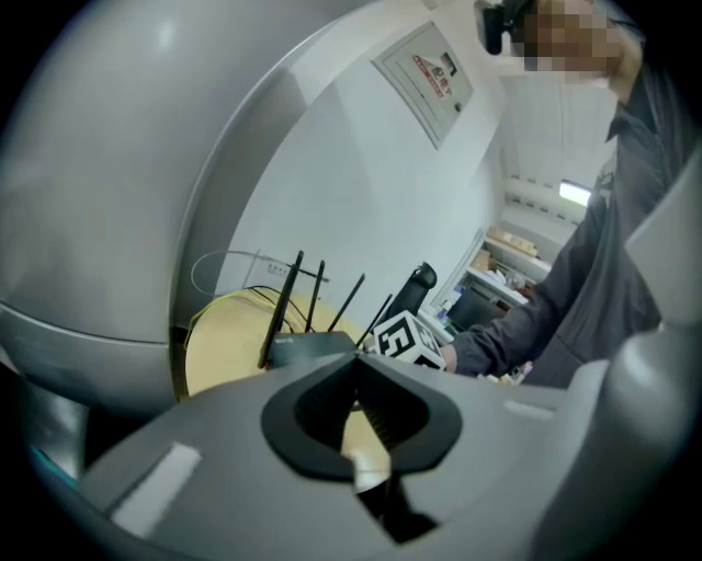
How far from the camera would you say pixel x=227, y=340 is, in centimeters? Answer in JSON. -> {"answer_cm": 27.3}
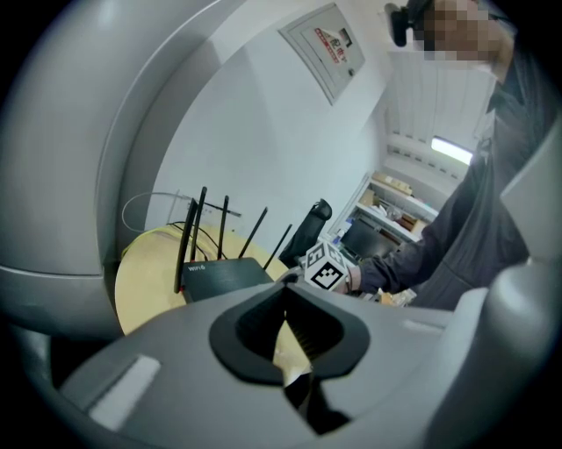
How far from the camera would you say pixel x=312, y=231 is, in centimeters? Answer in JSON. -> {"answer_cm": 131.6}
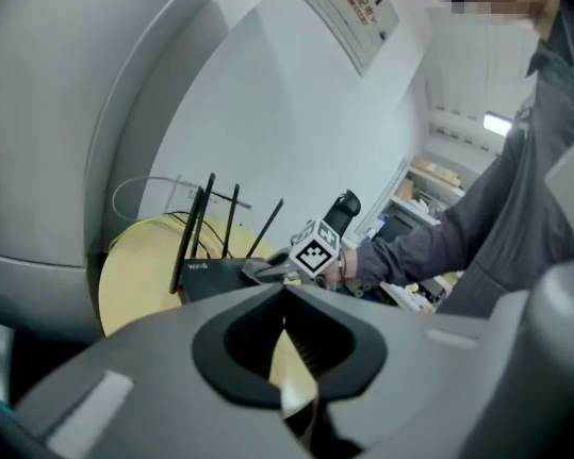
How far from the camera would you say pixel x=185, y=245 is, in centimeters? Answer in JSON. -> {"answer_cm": 21.4}
